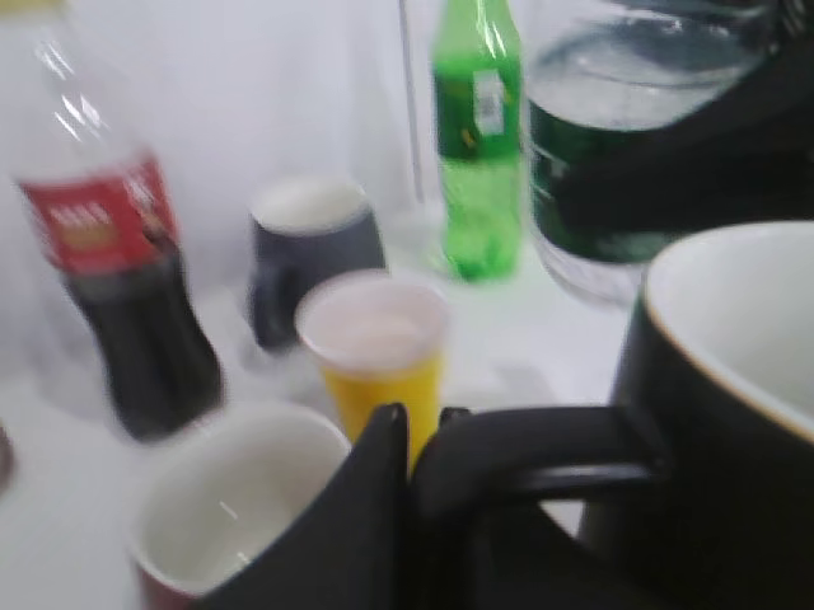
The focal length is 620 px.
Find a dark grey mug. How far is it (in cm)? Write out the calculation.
Location: (312, 248)
Endpoints: (255, 264), (386, 264)
Size in pixels = 386 - 255 = 131 px
Physical size ≈ 8.5 cm
Depth = focal length × physical size / size in pixels = 620 × 8.5 / 131 = 40.2 cm
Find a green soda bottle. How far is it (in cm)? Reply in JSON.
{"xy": [478, 141], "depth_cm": 40.6}
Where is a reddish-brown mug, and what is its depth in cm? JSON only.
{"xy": [228, 508], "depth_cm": 24.7}
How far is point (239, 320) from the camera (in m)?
0.448
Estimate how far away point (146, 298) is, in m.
0.307
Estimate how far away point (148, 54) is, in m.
0.400
